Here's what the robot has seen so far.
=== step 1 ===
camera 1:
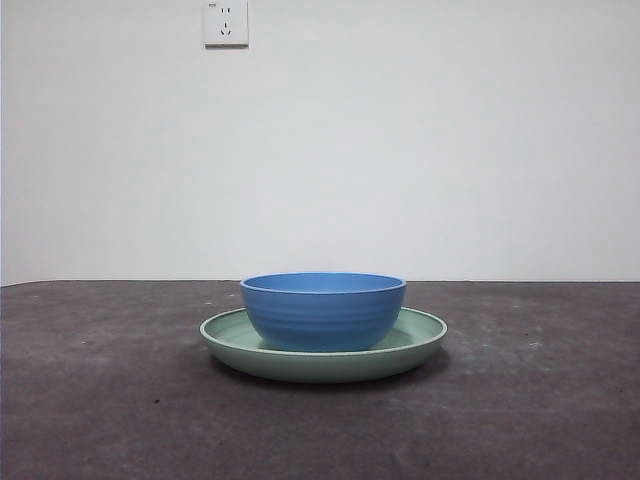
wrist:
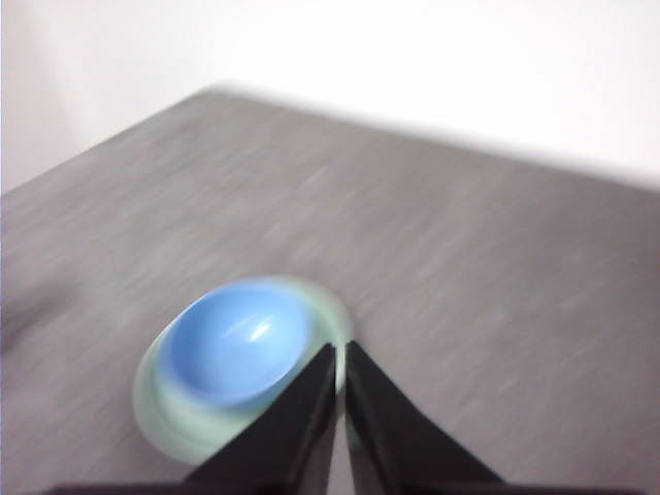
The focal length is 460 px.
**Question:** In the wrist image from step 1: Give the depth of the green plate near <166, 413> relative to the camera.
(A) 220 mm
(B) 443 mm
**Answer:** (B)

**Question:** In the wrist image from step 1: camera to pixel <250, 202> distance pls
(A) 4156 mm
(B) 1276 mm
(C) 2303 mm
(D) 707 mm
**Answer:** (D)

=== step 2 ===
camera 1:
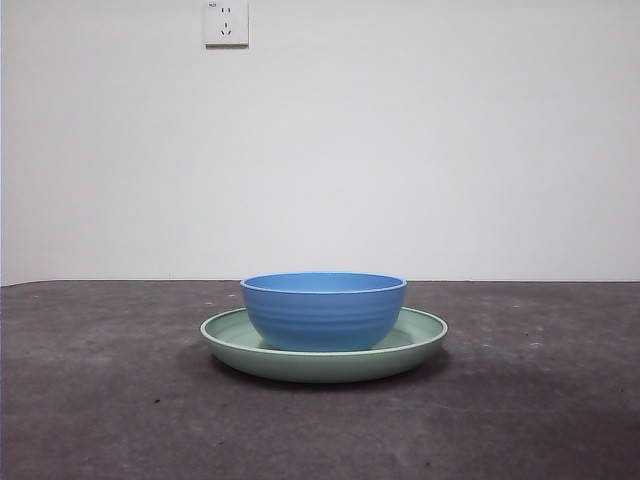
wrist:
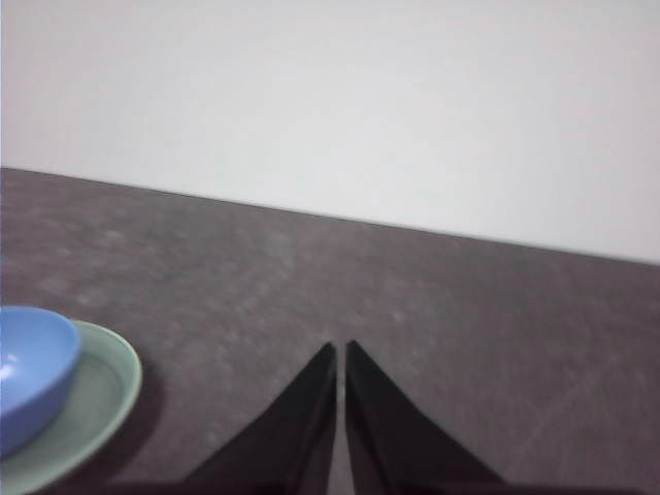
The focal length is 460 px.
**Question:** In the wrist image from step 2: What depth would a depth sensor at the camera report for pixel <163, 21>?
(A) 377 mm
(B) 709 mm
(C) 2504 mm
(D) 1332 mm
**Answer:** (B)

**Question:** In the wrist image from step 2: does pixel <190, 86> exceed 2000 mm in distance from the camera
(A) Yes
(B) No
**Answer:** (B)

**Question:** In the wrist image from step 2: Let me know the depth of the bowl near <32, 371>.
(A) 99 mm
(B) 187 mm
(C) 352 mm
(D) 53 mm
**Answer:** (C)

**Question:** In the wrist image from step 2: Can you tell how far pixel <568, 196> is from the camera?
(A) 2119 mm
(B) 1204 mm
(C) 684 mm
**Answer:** (C)

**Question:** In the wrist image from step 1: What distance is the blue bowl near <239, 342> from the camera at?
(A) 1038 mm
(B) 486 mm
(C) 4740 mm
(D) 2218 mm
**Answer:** (B)

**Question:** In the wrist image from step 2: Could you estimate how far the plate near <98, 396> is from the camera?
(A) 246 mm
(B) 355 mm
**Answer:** (B)

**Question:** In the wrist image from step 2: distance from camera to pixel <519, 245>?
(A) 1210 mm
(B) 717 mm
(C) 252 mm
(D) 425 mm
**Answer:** (B)

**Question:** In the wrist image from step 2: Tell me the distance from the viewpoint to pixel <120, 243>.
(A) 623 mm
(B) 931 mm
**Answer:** (A)

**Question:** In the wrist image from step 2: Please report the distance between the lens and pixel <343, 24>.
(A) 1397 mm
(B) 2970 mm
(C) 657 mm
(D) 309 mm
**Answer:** (C)

